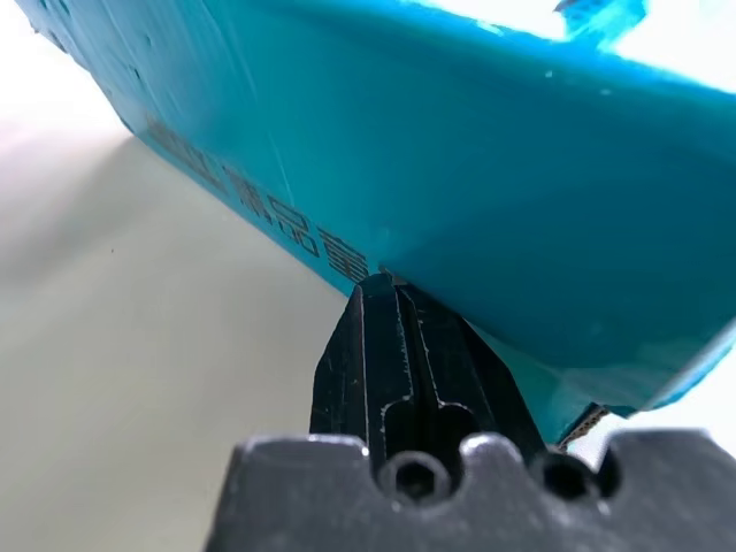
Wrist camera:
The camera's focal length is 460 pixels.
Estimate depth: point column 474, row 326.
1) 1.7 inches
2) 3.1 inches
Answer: 2) 3.1 inches
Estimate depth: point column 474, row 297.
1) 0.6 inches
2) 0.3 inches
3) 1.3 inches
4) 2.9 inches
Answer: 4) 2.9 inches
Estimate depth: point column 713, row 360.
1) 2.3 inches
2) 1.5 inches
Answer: 1) 2.3 inches
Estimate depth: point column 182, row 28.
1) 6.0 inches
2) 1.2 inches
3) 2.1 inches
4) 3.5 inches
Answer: 4) 3.5 inches
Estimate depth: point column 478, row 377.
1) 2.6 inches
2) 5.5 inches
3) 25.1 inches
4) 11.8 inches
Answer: 1) 2.6 inches
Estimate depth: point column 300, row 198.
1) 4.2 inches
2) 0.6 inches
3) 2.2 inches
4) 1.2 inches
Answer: 1) 4.2 inches
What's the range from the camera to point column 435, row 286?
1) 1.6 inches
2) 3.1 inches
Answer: 2) 3.1 inches
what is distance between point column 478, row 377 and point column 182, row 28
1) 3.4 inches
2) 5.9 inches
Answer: 1) 3.4 inches
